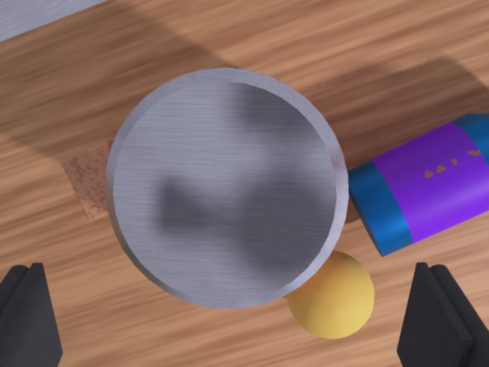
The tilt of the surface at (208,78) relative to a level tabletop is 44°.
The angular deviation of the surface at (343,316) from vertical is 79°.
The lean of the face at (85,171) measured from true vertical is 90°.
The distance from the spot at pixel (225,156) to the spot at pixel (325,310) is 109 mm.
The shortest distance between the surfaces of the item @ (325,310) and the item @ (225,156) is 20 mm.
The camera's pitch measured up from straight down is 10°.
